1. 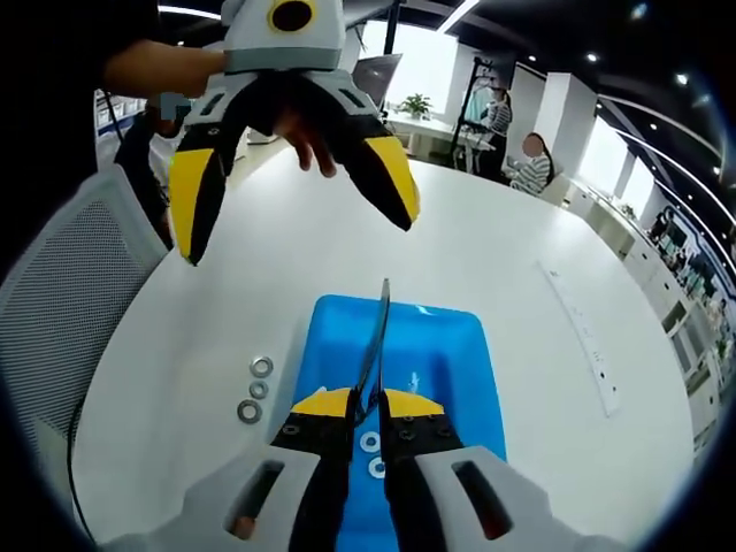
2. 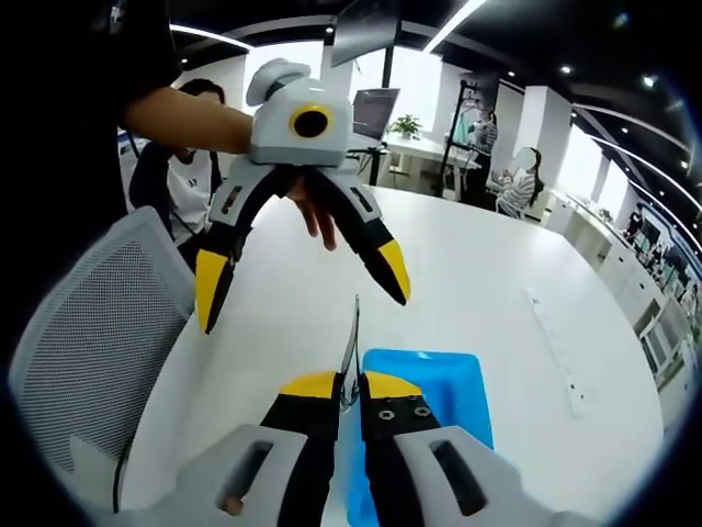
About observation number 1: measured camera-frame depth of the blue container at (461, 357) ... 17.5 cm
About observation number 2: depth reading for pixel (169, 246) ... 24.8 cm
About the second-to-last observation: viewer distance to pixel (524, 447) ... 13.9 cm
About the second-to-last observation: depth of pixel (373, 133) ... 10.5 cm
